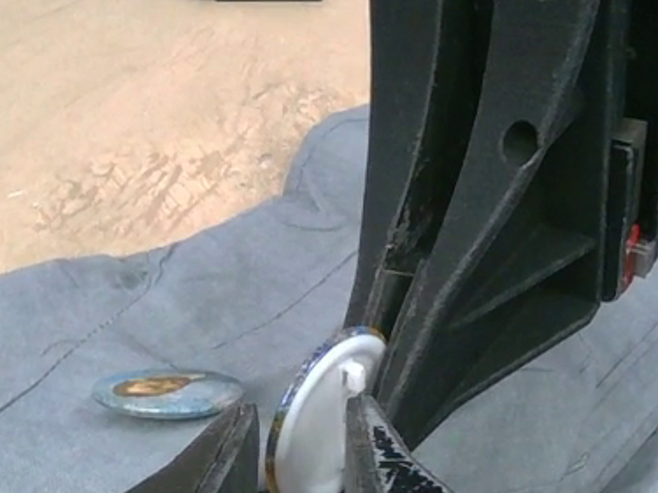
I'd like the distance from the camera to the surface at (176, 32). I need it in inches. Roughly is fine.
18 inches
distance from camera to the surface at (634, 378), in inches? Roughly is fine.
13 inches
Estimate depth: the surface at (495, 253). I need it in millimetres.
176 millimetres
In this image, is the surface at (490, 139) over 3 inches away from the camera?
yes
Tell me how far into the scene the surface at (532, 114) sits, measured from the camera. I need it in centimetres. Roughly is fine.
16 centimetres
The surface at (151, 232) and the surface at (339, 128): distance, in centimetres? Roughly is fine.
12 centimetres
